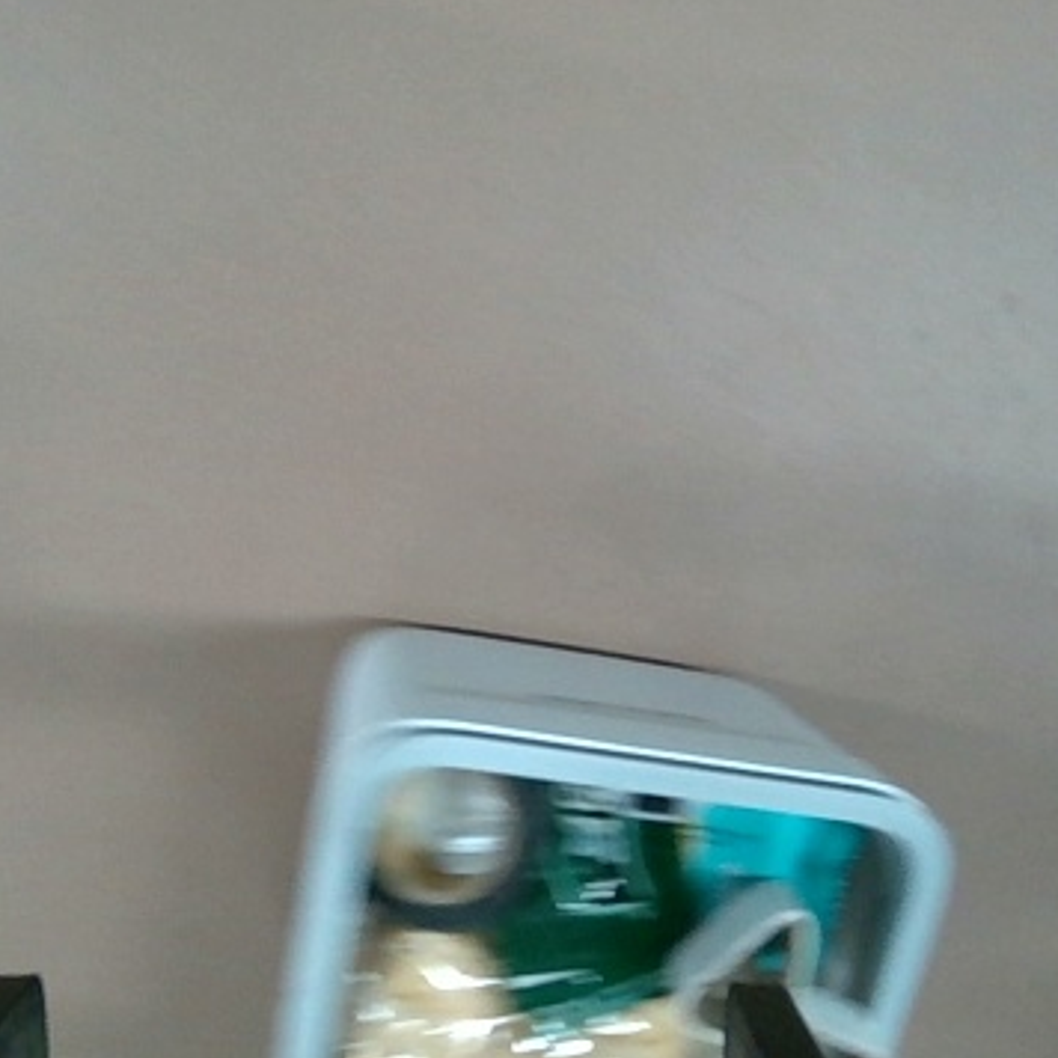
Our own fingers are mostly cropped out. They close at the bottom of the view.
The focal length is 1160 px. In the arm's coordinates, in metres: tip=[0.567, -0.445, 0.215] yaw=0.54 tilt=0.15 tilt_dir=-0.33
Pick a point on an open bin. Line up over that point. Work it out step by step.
Open bin: at (390, 786)
Going straight down, the gripper lands at: (370, 808)
Gap right in the picture ≈ 0.004 m
Gap up in the picture ≈ 0.005 m
Picture right, in the arm's axes = (cos(yaw), sin(yaw)) = (cos(0.54), sin(0.54)) = (0.858, 0.514)
Picture up, in the arm's axes = (-sin(yaw), cos(yaw)) = (-0.514, 0.858)
Move = gap right × picture right + gap up × picture up = 0.004 × (0.858, 0.514) + 0.005 × (-0.514, 0.858) = (0.001, 0.006) m
New position = tip + move = (0.567, -0.445) + (0.001, 0.006) = (0.568, -0.439) m
Distance to move = √(0.001² + 0.006²) = 0.006 m
Lined up before moving (within 0.02 m)? 0.006 < 0.02, so yes
